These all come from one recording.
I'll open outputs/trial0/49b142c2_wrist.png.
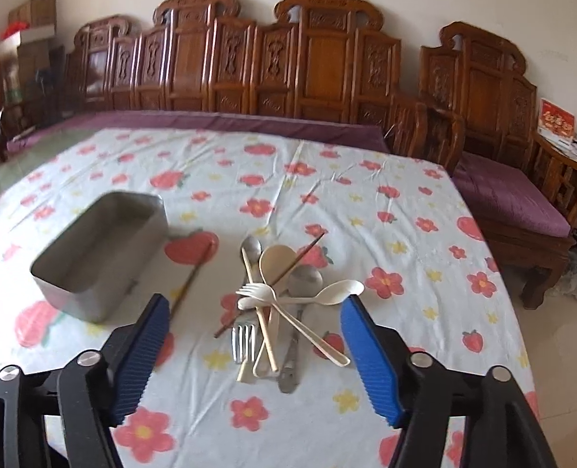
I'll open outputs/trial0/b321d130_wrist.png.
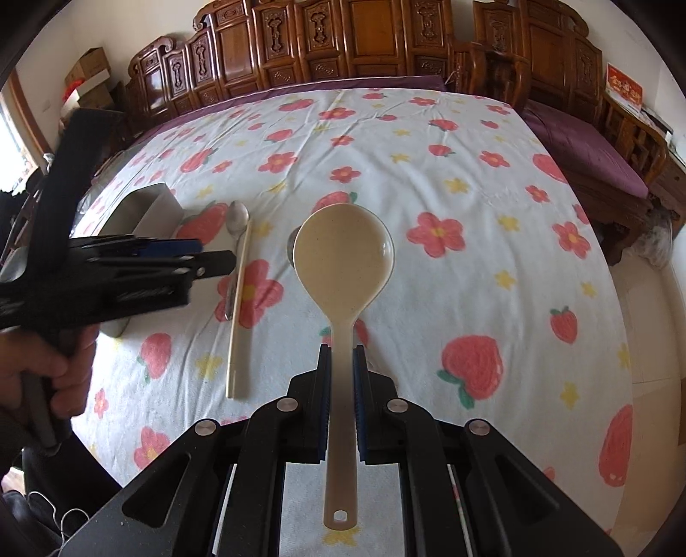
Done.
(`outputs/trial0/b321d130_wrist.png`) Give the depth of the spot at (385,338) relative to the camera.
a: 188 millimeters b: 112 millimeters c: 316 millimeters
a
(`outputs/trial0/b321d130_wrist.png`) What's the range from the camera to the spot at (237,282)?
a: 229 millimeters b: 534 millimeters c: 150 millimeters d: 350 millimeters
a
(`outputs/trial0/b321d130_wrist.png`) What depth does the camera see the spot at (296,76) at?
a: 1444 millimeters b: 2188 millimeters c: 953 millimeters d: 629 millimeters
c
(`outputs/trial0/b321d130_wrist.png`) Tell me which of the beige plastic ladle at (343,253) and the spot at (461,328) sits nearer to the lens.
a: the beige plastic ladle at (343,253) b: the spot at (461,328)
a
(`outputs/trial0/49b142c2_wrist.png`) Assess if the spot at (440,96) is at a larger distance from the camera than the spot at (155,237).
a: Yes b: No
a
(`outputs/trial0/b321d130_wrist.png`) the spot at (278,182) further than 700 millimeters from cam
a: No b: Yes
a
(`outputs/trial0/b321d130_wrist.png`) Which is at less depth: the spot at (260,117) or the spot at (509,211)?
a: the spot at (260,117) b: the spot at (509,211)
b
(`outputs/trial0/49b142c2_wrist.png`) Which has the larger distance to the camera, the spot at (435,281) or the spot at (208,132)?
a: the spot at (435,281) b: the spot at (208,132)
b
